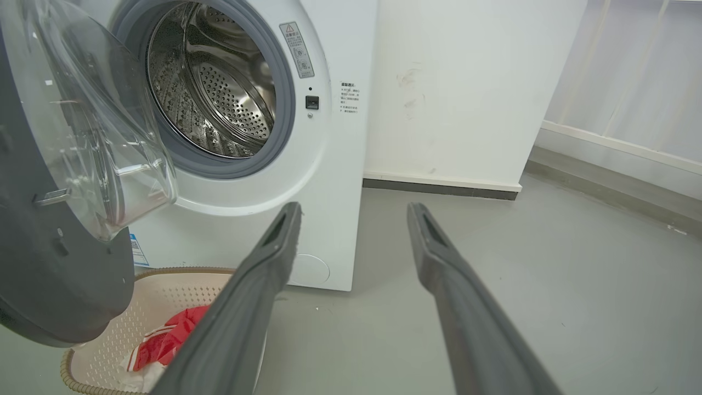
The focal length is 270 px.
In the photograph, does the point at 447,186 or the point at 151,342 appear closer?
the point at 151,342

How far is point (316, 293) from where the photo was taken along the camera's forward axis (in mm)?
711

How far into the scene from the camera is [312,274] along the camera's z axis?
659 millimetres

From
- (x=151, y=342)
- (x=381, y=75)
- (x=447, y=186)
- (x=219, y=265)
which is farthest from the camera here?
(x=447, y=186)

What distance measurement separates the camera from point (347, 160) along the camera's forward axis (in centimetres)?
49.2

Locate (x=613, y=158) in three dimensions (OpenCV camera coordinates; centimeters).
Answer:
(138.5, -19.1, 136.4)

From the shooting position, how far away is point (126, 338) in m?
0.511

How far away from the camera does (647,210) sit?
1.119m

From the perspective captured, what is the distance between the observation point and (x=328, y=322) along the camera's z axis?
64.4cm

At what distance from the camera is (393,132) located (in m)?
1.069

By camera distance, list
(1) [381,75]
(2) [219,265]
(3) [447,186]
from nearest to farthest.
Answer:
(2) [219,265] < (1) [381,75] < (3) [447,186]

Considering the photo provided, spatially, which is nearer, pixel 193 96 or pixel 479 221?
pixel 193 96

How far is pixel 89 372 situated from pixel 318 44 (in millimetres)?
641

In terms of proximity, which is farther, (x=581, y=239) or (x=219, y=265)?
(x=581, y=239)

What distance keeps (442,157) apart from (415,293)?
595 millimetres

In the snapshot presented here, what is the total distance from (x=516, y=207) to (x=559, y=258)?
0.301m

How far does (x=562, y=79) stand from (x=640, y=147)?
492 mm

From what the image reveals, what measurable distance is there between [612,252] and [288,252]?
1.255 m

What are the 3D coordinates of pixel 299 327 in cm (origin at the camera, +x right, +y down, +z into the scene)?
(-11.3, 30.8, 62.8)

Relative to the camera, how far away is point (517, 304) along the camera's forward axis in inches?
28.12

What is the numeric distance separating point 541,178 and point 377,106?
976 millimetres

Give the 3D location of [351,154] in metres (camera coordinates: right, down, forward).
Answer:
(0.005, -0.072, 0.486)

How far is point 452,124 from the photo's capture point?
3.387 feet
